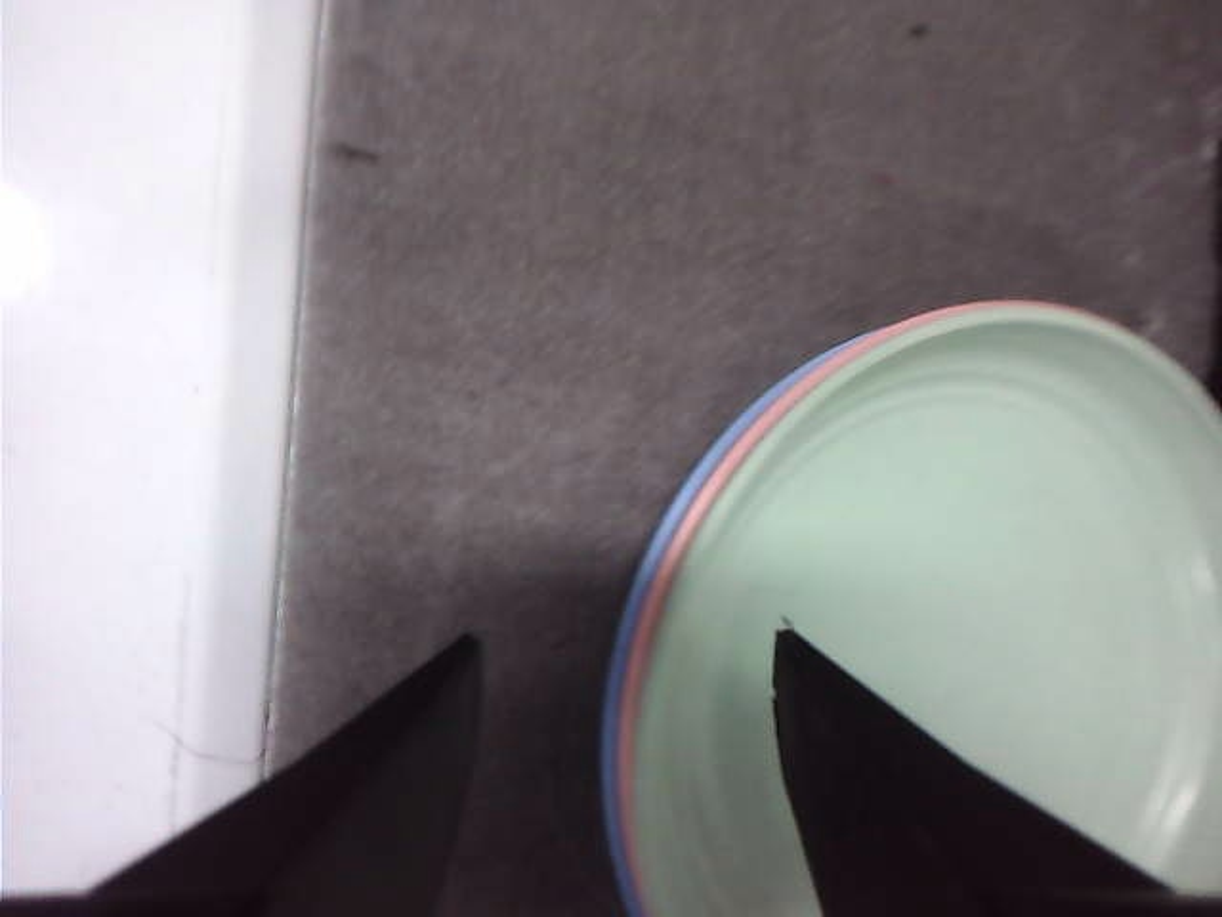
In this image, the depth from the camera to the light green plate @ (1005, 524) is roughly 24.1 cm.
